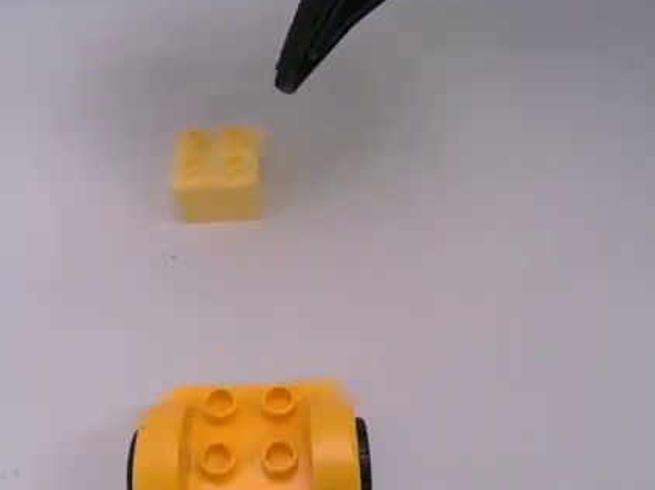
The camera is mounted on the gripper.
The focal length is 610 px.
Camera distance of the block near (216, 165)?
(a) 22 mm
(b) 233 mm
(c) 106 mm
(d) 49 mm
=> b
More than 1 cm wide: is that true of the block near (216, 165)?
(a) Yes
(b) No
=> a
